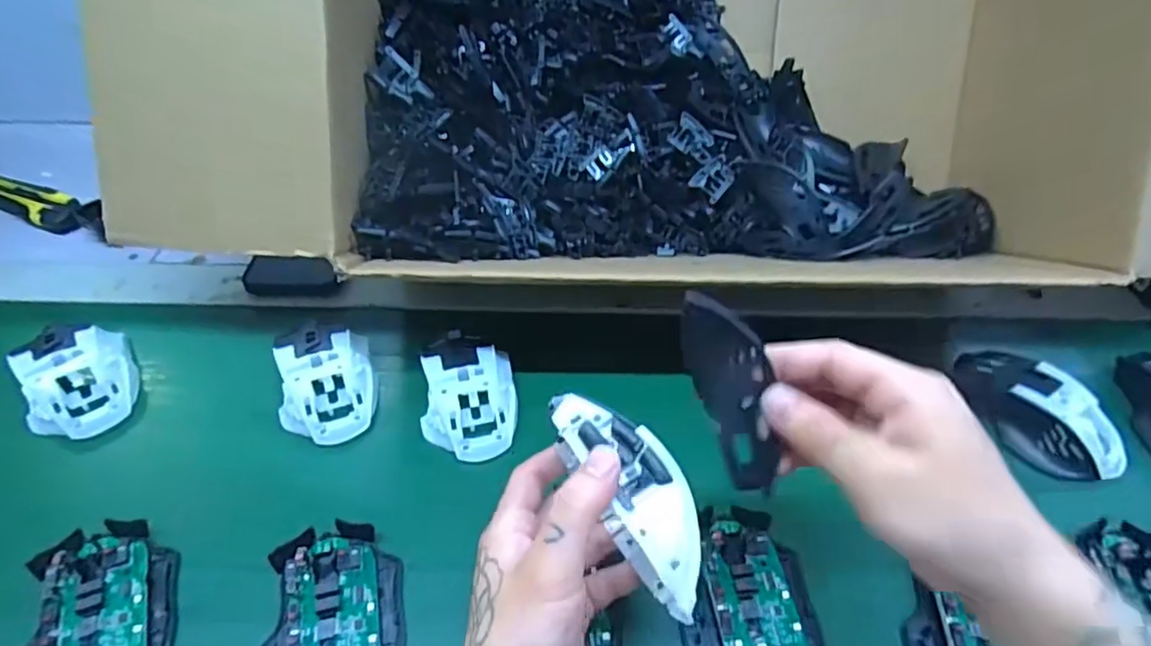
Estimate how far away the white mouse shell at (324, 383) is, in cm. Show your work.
Edge pixels: (324, 325), (324, 445)
Actual span ≈ 8.7 cm
Span in the image = 445 - 325 = 120 px
Focal length ≈ 630 px
Depth = focal length × actual span / span in the image = 630 × 8.7 / 120 = 45.7 cm
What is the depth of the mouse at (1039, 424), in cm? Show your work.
Edge pixels: (955, 359), (1125, 472)
Actual span ≈ 14.5 cm
Span in the image = √((1125 - 955)² + (472 - 359)²) = 204 px
Depth = focal length × actual span / span in the image = 630 × 14.5 / 204 = 44.8 cm
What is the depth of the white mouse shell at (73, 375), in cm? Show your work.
Edge pixels: (10, 370), (139, 371)
Actual span ≈ 9.1 cm
Span in the image = √((139 - 10)² + (371 - 370)²) = 129 px
Depth = focal length × actual span / span in the image = 630 × 9.1 / 129 = 44.4 cm
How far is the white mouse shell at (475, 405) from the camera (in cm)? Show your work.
Edge pixels: (468, 336), (468, 462)
Actual span ≈ 8.9 cm
Span in the image = 462 - 336 = 126 px
Depth = focal length × actual span / span in the image = 630 × 8.9 / 126 = 44.5 cm
